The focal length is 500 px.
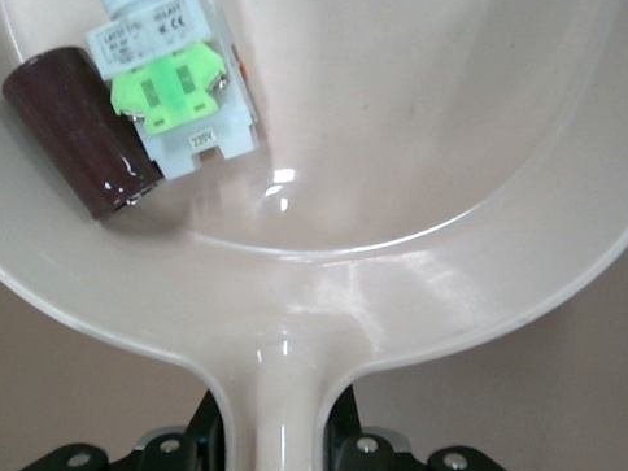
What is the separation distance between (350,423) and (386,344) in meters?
0.025

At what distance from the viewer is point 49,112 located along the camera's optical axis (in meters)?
0.152

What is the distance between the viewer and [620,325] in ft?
1.097

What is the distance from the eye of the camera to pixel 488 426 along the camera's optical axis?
1.159ft

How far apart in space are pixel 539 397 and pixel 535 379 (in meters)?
0.013

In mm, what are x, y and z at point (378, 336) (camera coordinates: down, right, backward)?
(30, 19, -147)

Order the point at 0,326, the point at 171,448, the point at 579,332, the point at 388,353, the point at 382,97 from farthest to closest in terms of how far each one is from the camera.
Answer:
the point at 0,326, the point at 579,332, the point at 382,97, the point at 388,353, the point at 171,448

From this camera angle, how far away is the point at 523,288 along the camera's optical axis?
0.461 ft

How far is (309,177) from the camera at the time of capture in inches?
6.83

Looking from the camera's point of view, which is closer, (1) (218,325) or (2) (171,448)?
(2) (171,448)

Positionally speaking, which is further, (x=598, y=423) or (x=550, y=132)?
(x=598, y=423)

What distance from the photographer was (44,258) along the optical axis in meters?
0.144

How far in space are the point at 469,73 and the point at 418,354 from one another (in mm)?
91

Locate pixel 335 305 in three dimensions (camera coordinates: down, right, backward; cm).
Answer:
(2.2, 0.7, -16.0)

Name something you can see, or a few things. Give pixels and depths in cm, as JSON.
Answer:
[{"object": "cylinder", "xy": [73, 131], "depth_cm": 15.4}]

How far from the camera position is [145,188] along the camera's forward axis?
0.537ft

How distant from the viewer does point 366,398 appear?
366 millimetres

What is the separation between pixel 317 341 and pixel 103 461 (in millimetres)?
64
